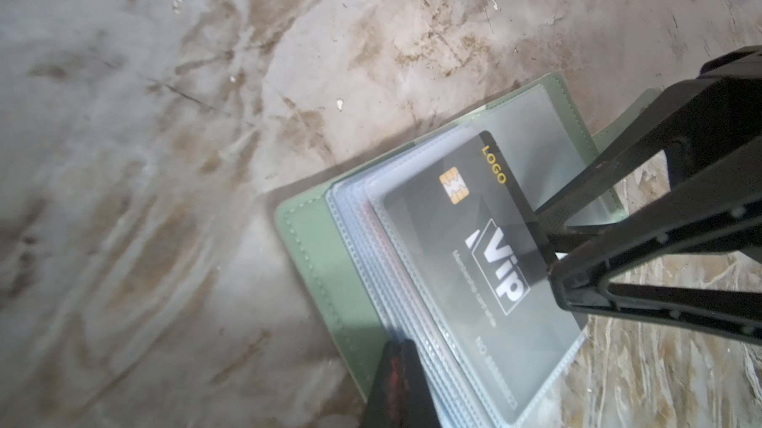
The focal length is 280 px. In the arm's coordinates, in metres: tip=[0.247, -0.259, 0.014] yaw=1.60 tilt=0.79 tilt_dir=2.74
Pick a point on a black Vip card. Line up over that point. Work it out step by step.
Black Vip card: at (458, 212)
Spot straight below the gripper: (388, 357)
Offset right in the picture: about 0.019 m
Offset up in the picture: about 0.046 m
Picture right, in the arm's axes = (cos(yaw), sin(yaw)) = (cos(1.60), sin(1.60)) = (-0.029, 1.000)
Picture up, in the arm's axes = (-sin(yaw), cos(yaw)) = (-1.000, -0.029)
Move = offset right * picture right + offset up * picture up = 0.019 * (-0.029, 1.000) + 0.046 * (-1.000, -0.029) = (-0.047, 0.018) m
New position = tip + move = (0.247, -0.259) + (-0.047, 0.018) = (0.200, -0.241) m
Distance to move = sqrt((-0.047)^2 + 0.018^2) = 0.050 m
Lined up before moving (within 0.02 m)? 0.050 >= 0.02, so no
